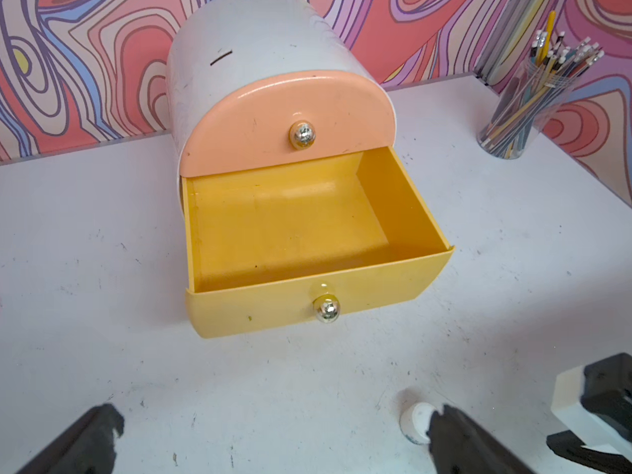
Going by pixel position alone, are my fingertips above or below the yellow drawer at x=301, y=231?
The fingertips appear below the yellow drawer at x=301, y=231 in the photo.

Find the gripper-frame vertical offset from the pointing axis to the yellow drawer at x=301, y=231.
Shift 82 mm down.

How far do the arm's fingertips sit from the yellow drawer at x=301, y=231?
Roughly 295 mm.

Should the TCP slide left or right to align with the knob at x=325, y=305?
Hmm, right.

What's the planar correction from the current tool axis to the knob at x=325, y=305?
Go 45 mm right and 88 mm down.

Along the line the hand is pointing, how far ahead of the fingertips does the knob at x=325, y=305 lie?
Around 164 mm forward.

